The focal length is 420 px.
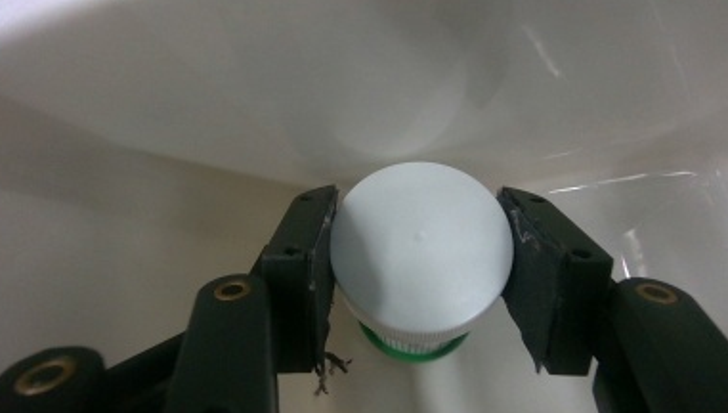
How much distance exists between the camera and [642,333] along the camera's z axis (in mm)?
57

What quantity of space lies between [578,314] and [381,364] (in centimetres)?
10.0

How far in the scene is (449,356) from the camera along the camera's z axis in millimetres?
151

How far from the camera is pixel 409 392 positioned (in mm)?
152

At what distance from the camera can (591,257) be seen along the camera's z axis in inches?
2.63

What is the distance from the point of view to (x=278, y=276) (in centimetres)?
7.0

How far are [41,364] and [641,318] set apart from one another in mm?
83

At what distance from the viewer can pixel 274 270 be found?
0.070m

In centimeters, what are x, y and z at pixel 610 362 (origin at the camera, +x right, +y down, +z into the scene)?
(4.0, 2.5, 6.6)

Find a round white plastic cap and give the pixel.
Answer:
(421,243)

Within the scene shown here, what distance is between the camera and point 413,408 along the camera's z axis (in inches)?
5.96

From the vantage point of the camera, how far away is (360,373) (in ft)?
0.504

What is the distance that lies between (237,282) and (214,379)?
2.0 centimetres

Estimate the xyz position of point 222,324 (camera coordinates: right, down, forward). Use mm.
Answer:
(-20, 17, 60)
